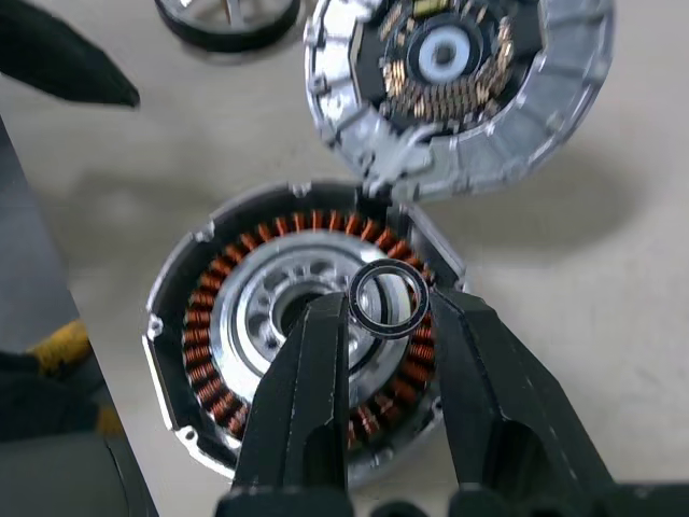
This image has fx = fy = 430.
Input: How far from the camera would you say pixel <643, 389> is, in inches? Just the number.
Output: 5.0
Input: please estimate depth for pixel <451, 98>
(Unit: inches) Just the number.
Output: 5.1
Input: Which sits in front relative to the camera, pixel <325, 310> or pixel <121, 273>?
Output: pixel <325, 310>
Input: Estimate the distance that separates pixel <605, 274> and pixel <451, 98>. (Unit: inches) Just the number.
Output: 3.2
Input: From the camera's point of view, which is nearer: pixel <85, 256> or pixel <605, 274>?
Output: pixel <605, 274>
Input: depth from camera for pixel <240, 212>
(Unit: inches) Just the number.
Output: 5.4
